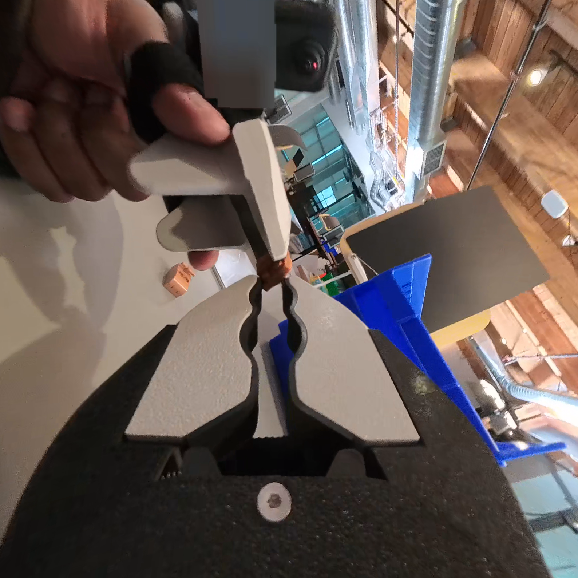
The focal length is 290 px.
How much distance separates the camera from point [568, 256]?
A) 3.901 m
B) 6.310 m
A) 3.901 m
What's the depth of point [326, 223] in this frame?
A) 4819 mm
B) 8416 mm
A) 4819 mm
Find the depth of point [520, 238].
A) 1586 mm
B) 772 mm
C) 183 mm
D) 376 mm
B) 772 mm
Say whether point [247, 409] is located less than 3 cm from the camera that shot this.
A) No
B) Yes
A) No
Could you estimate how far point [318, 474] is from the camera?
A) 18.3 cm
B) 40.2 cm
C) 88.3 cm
A) 18.3 cm
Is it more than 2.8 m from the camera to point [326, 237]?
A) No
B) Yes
B) Yes
